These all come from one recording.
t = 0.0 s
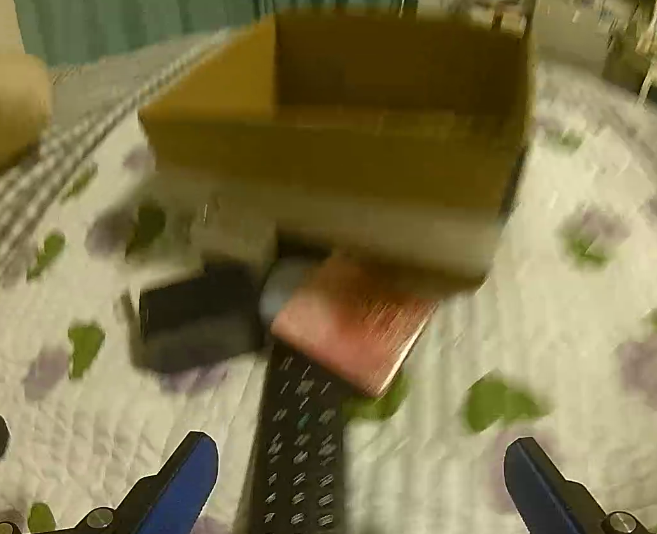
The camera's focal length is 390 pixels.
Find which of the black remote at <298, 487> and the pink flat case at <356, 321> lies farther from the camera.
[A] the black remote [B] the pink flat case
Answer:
[B] the pink flat case
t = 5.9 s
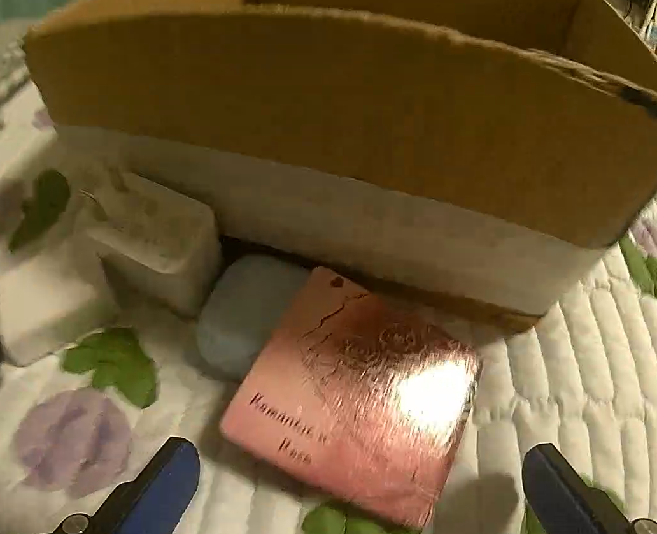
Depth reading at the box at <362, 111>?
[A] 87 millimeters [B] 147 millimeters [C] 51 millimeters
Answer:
[A] 87 millimeters
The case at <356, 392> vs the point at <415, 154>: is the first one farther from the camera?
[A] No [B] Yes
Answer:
[B] Yes
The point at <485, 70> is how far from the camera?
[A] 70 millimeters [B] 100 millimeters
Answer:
[A] 70 millimeters
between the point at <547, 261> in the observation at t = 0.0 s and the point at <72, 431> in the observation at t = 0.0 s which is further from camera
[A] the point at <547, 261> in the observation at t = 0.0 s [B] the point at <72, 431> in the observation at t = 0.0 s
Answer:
[A] the point at <547, 261> in the observation at t = 0.0 s
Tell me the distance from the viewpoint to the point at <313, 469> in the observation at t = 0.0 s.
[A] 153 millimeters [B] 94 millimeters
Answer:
[A] 153 millimeters
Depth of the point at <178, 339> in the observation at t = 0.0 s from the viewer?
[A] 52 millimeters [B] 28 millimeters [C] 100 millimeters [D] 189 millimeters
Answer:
[D] 189 millimeters
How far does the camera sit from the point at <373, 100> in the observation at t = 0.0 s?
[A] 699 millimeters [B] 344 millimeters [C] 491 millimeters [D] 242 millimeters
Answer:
[B] 344 millimeters
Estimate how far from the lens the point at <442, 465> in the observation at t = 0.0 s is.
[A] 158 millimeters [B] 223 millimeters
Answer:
[A] 158 millimeters
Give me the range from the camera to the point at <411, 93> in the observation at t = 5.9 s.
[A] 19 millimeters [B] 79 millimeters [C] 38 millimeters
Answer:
[B] 79 millimeters
